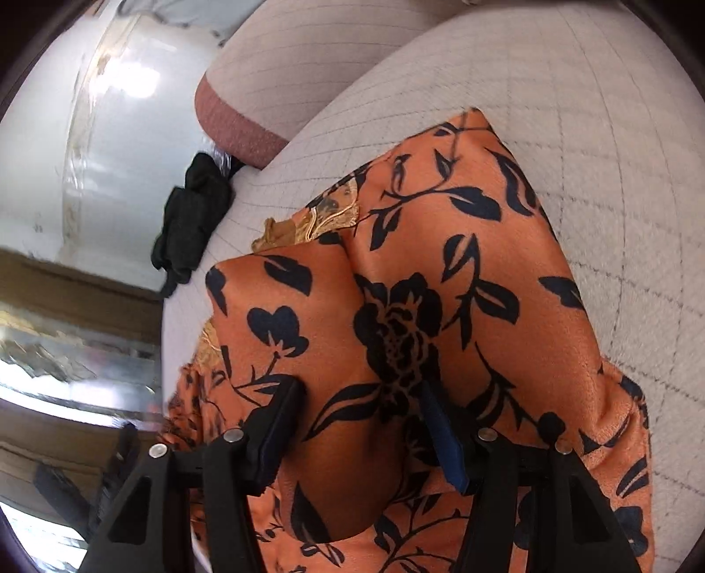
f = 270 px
(1) How much distance lies between the spot at pixel 531,331 and the spot at pixel 270,318, point to point? In inches, please.
Solution: 4.1
(2) I'm trying to figure out how much farther back the spot at pixel 327,242 is than the spot at pixel 531,331. Any idea? In inches, please.
Solution: 2.5
(3) I wonder if the spot at pixel 270,318 is further away from the camera than the spot at pixel 268,124.
Solution: no
(4) Where along the depth axis is the spot at pixel 414,495, counting from the camera? In inches, please.
Solution: 4.2
(5) Distance from the spot at pixel 327,242 to the spot at pixel 312,346? In inches, please.
Solution: 2.5
(6) depth of the spot at pixel 429,305
In inches, please.
Solution: 4.9
(7) From this vantage point, how far off is the spot at pixel 312,346? In inches, please.
Solution: 4.2
